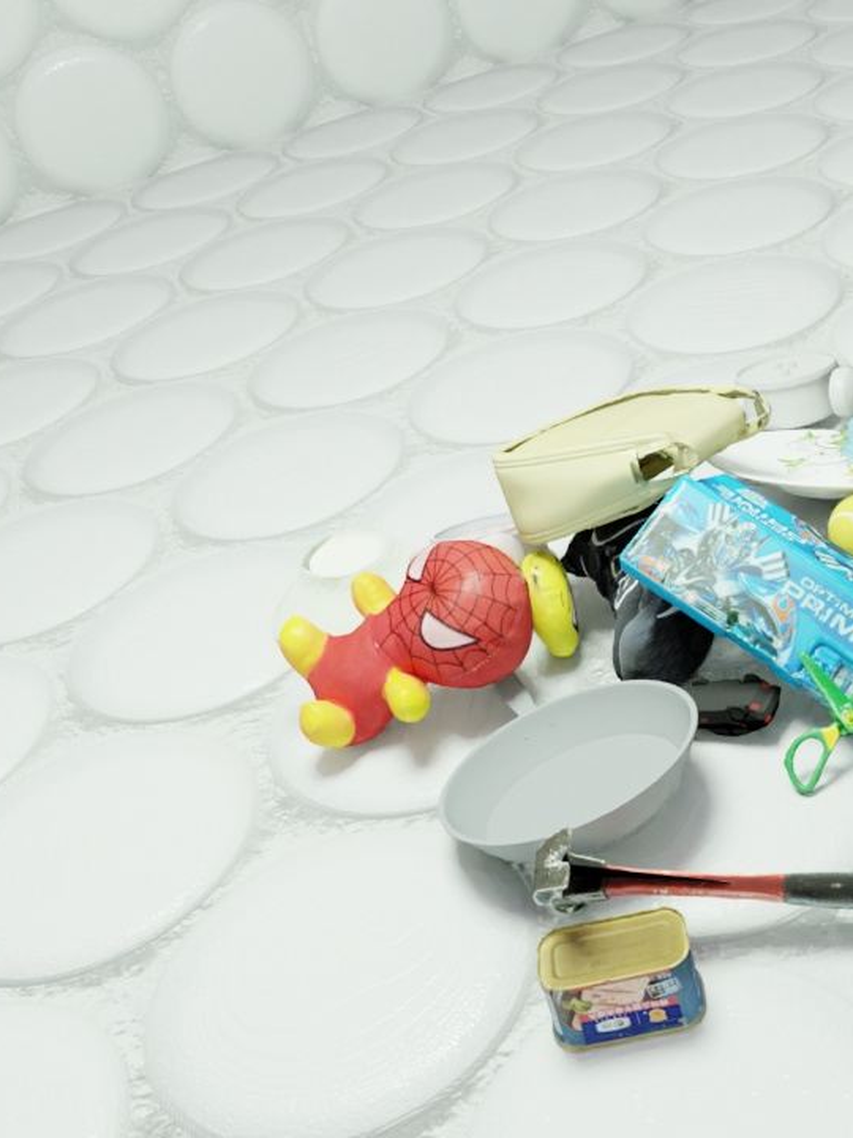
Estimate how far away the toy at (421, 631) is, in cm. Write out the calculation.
Opposite edges: (301, 711), (532, 605)
Physical size ≈ 20.6 cm
Size in the image = sqrt((532 - 301)^2 + (711 - 605)^2) = 254 px
Focal length ≈ 1450 px
Distance from the camera = focal length * physical size / size in the image = 1450 * 20.6 / 254 = 117.6 cm
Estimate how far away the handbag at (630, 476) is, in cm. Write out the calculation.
Opposite edges: (506, 506), (765, 400)
Physical size ≈ 24.0 cm
Size in the image = sqrt((765 - 506)^2 + (506 - 400)^2) = 280 px
Distance from the camera = focal length * physical size / size in the image = 1450 * 24.0 / 280 = 124.3 cm
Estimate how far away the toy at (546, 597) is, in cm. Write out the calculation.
Opposite edges: (538, 549), (562, 658)
Physical size ≈ 9.4 cm
Size in the image = sqrt((562 - 538)^2 + (658 - 549)^2) = 112 px
Distance from the camera = focal length * physical size / size in the image = 1450 * 9.4 / 112 = 121.7 cm
